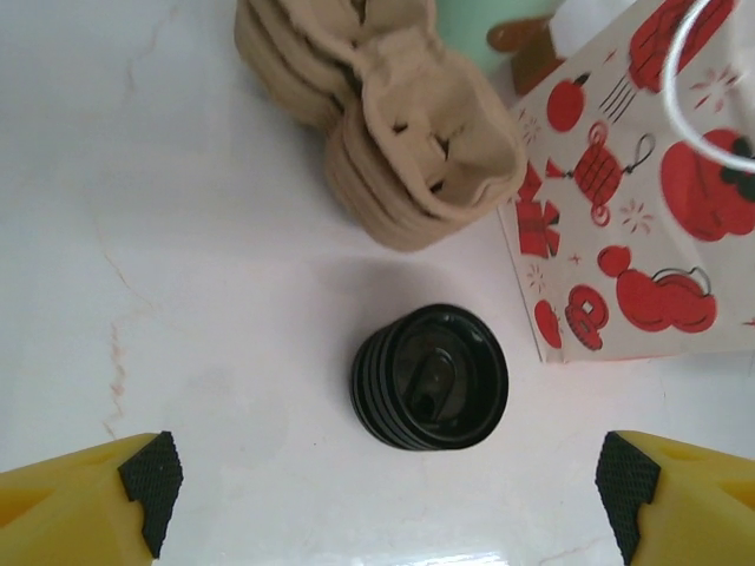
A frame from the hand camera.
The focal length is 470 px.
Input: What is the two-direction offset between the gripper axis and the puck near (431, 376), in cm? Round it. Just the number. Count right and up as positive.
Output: [3, -12]
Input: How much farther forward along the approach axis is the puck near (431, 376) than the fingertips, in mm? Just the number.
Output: 180
